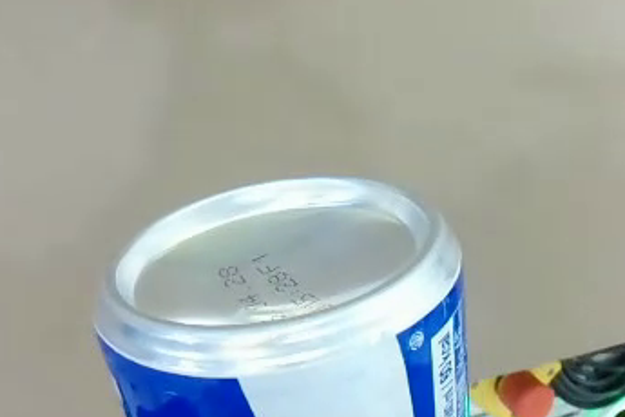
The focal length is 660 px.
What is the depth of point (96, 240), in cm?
33.5
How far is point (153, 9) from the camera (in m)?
0.309
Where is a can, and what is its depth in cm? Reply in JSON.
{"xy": [281, 325], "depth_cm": 8.1}
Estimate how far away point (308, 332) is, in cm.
8.1
